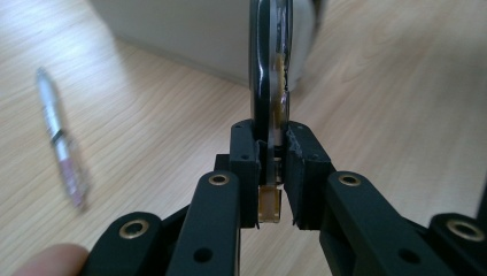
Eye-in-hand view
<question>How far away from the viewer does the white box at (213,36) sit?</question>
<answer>18.8 centimeters</answer>
